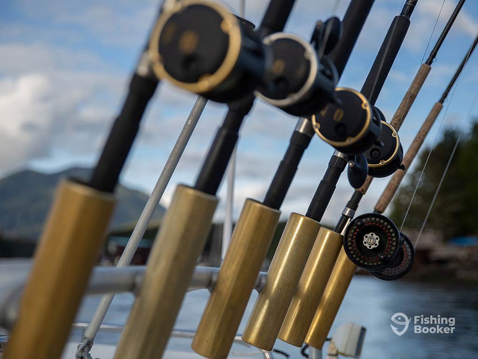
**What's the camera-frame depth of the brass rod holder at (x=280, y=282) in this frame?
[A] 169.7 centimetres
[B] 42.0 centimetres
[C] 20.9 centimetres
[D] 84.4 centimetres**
[A] 169.7 centimetres

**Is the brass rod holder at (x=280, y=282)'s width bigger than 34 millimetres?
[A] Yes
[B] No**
[A] Yes

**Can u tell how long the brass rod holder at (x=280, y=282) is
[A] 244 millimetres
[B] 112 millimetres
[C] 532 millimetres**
[A] 244 millimetres

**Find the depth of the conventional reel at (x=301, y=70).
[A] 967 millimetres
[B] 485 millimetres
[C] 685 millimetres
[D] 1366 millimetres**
[D] 1366 millimetres

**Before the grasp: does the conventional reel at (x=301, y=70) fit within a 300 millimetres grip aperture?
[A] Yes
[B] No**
[A] Yes

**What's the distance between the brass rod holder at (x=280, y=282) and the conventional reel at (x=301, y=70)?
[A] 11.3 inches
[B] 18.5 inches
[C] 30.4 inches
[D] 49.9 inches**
[B] 18.5 inches

